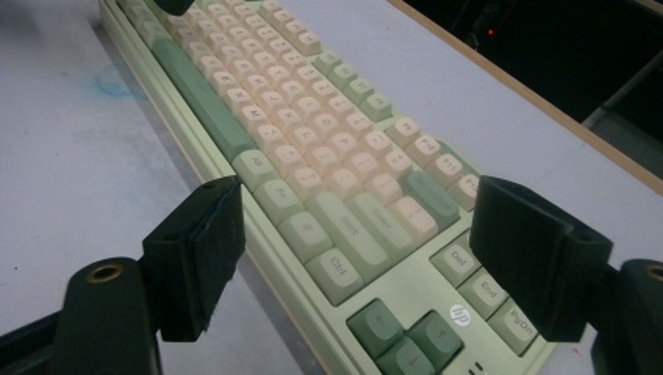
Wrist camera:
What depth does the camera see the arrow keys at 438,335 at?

5.6 inches

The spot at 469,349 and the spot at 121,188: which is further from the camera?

The spot at 121,188

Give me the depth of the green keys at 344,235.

6.4 inches

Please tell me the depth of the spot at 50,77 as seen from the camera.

8.6 inches

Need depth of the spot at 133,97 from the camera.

9.0 inches

